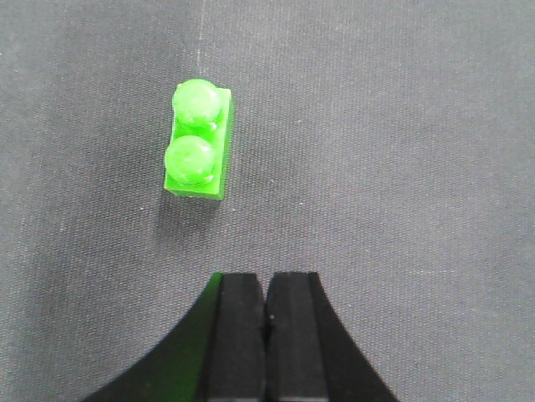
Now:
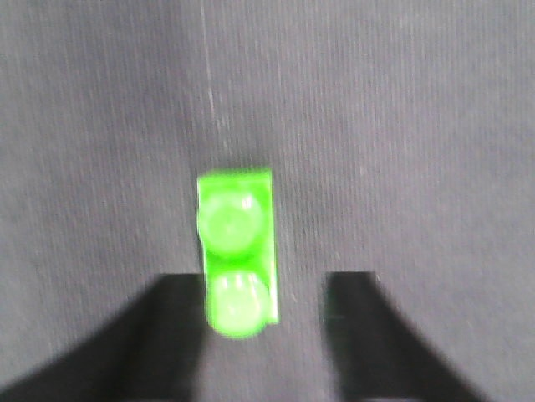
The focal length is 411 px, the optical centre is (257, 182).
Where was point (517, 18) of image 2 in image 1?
[411, 36]
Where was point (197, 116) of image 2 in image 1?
[187, 63]
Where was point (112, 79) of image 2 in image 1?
[132, 28]
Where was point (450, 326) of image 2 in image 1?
[353, 252]
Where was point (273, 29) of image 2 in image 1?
[252, 18]
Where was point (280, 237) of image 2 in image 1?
[230, 161]
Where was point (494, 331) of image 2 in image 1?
[387, 261]
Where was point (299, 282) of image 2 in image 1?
[239, 200]
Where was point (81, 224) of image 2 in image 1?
[77, 125]
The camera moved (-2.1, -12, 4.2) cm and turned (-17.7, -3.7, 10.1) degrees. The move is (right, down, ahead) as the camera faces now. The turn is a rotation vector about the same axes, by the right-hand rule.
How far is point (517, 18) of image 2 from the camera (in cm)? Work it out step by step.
Same point in image 1: (411, 36)
Lens distortion: small
Without the rotation = (411, 36) rotated by (17.7, 3.7, -10.1) degrees = (429, -173)
Parallax in y = -173 - 18 = -191 px
Pixels from centre = -173 - 182 = -355 px
Depth = (focal length * move down - pixels from centre * move ahead) / parallax = (411 * (-12) - (-355) * 4.2) / (-191) = (-4932 - (-1491)) / (-191) = -3441 / (-191) = 18.0 cm
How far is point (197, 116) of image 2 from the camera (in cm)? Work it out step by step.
Same point in image 1: (187, 63)
Lens distortion: small
Without the rotation = (187, 63) rotated by (17.7, 3.7, -10.1) degrees = (171, -76)
Parallax in y = -76 - 116 = -192 px
Pixels from centre = -76 - 182 = -258 px
Depth = (focal length * move down - pixels from centre * move ahead) / parallax = (411 * (-12) - (-258) * 4.2) / (-192) = (-4932 - (-1083.6)) / (-192) = -3848.4 / (-192) = 20.0 cm
